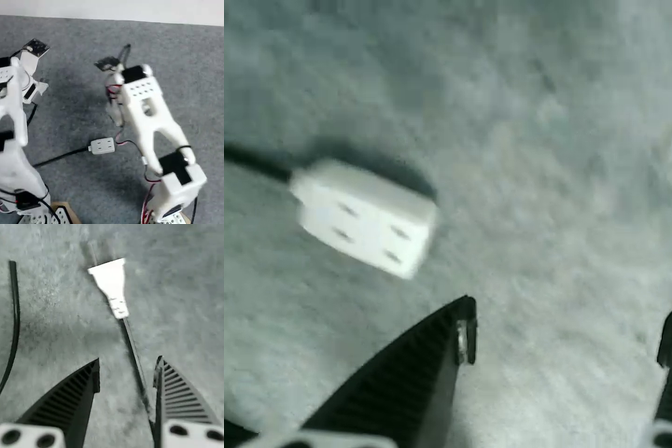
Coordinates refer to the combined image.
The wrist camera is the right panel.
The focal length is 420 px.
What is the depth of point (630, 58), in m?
0.153
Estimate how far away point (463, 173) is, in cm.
17.3
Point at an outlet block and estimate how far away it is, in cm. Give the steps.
Position in the image: (365, 217)
Endpoints: (341, 252), (375, 174)
Apparent size = sqrt((375 - 341)^2 + (252 - 174)^2) = 85 px
Physical size ≈ 3.6 cm
Distance = focal length * physical size / apparent size = 420 * 3.6 / 85 = 17.8 cm
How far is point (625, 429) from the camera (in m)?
0.245
